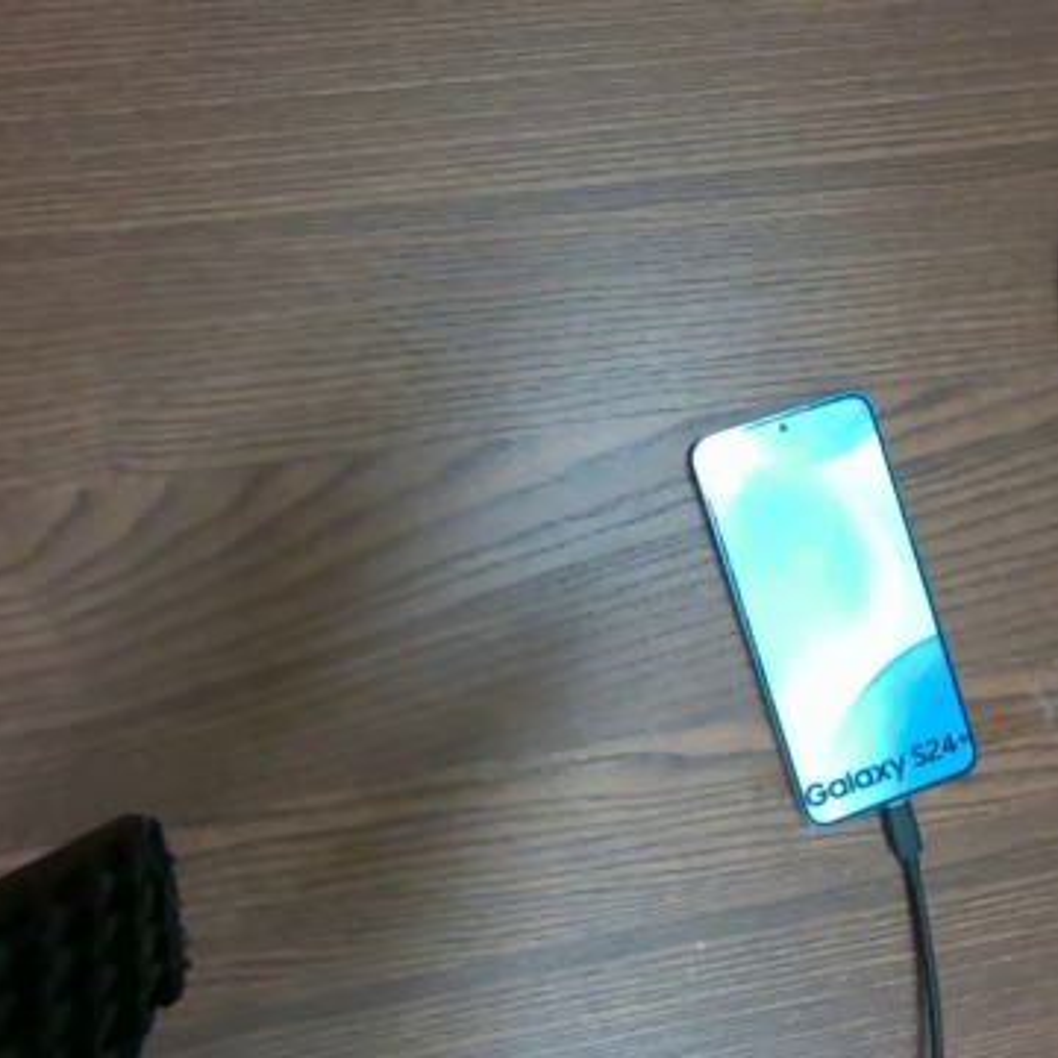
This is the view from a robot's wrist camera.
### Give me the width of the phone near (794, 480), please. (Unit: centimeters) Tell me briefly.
The width across the phone near (794, 480) works out to 7.4cm.

